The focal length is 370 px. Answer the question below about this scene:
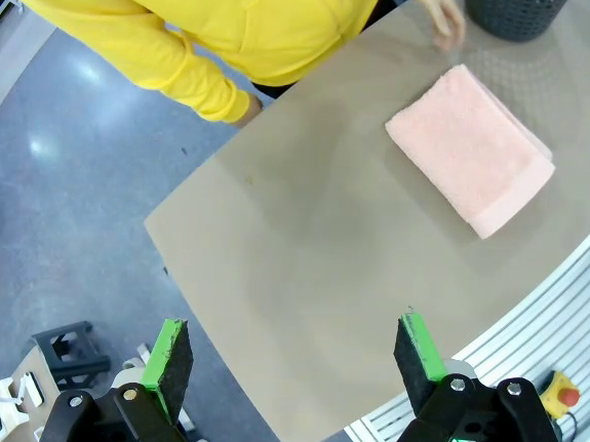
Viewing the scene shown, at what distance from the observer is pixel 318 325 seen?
2.174 ft

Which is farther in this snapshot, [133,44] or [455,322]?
[455,322]

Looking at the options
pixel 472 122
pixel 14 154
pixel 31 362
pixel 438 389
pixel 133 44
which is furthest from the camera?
pixel 14 154

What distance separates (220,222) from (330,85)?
0.355 metres

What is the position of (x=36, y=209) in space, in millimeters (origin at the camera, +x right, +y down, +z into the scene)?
(-1793, -79, 2151)

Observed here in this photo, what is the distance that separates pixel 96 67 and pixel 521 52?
2.455 m

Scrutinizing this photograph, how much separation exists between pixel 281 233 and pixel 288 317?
15.9 centimetres

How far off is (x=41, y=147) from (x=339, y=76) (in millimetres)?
2439

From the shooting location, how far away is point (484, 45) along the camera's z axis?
62.8 centimetres

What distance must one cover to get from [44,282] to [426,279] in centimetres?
239.5

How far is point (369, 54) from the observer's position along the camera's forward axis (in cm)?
69.8

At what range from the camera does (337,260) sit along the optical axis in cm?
66.7

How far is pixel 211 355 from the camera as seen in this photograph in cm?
169.4

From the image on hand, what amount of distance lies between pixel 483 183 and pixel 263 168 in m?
0.414

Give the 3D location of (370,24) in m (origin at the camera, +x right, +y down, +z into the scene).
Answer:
(0.177, -0.460, 0.775)

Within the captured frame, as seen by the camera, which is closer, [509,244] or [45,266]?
[509,244]

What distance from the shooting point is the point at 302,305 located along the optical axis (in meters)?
0.676

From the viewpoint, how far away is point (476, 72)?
0.629 meters

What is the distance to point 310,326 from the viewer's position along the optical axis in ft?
2.188

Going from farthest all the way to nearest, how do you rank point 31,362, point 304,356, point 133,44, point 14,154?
point 14,154 → point 31,362 → point 304,356 → point 133,44

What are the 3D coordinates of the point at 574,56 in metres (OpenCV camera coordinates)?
(0.584, -0.344, 0.567)

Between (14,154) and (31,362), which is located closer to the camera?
(31,362)

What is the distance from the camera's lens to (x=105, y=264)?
6.226ft
